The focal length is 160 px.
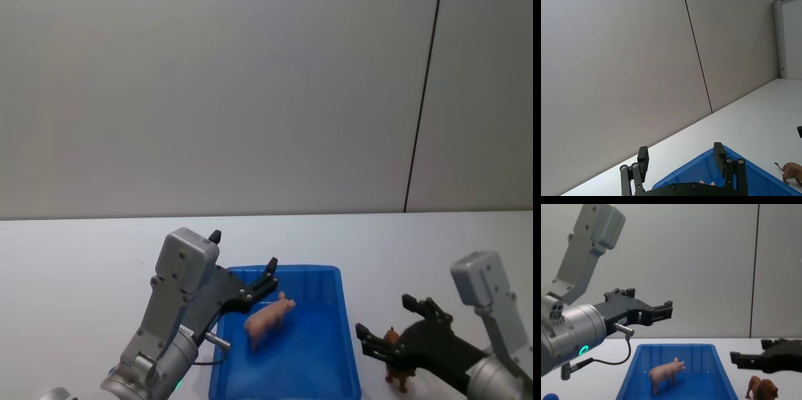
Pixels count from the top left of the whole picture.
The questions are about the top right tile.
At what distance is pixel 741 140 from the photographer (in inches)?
17.69

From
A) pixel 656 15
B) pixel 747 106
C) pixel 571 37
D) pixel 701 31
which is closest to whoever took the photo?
pixel 571 37

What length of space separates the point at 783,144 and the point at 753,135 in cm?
7.5

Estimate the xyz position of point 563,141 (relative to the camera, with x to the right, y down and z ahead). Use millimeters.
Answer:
(-288, 121, 424)

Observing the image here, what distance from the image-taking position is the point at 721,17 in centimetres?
58.8

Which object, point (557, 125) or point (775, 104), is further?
point (775, 104)

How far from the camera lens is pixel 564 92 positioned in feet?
1.369

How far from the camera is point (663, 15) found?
19.67 inches

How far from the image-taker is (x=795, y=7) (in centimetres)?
60.2

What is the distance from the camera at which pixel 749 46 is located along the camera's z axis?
66.8 cm

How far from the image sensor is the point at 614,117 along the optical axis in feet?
1.567

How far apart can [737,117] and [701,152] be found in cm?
20.3

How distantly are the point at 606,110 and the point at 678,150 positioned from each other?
9.61 inches

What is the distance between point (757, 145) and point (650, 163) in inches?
11.73

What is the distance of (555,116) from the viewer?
0.410 m

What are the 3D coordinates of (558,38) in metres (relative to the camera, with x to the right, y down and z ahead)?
(-0.284, -0.141, 0.397)

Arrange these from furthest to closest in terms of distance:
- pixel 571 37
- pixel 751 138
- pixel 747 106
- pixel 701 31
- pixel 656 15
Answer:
1. pixel 747 106
2. pixel 701 31
3. pixel 656 15
4. pixel 751 138
5. pixel 571 37

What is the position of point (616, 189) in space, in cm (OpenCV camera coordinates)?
(-14.1, 23.8, 40.5)

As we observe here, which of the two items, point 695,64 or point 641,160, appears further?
point 695,64

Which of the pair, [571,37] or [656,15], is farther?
[656,15]

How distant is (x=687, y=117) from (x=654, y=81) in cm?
18.7

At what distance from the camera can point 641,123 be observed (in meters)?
0.521

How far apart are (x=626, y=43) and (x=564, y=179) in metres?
0.417
